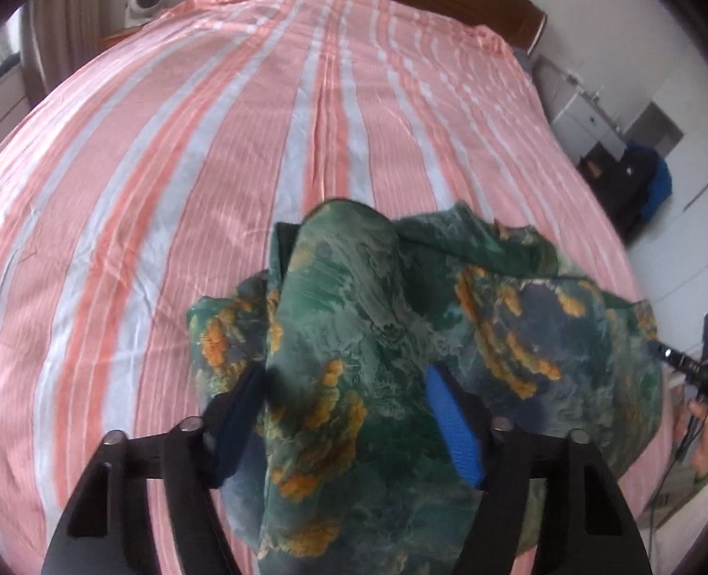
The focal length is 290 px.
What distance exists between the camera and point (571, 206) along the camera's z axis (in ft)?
1.644

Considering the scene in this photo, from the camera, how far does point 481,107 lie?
2.044ft

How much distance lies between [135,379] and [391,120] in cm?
47.0

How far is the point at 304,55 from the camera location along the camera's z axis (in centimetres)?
47.6

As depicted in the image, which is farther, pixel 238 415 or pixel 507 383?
pixel 507 383

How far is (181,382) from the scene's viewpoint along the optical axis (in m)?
0.155

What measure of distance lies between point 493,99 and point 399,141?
668 millimetres

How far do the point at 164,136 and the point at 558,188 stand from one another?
29.33 inches

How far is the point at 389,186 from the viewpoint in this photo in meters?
0.323

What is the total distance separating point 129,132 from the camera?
23.3 cm

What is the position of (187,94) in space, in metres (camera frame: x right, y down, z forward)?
(-0.236, -0.280, 0.295)

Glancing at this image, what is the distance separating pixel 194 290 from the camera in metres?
0.186

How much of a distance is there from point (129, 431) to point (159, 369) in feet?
0.163

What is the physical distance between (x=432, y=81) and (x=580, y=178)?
53.4 cm

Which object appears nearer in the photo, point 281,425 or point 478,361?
point 281,425

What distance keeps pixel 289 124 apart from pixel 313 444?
0.354 meters

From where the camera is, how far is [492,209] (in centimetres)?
37.9

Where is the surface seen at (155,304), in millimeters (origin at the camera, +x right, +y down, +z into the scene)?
(-142, 11, 171)

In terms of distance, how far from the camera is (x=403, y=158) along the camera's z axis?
0.364 meters

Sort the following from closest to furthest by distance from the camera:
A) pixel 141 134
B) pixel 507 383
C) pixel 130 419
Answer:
pixel 130 419 → pixel 507 383 → pixel 141 134

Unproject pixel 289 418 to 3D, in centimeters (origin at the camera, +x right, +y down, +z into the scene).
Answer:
(-2.4, 5.0, 10.0)

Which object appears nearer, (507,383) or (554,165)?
(507,383)

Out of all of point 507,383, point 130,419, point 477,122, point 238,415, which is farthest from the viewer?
point 477,122
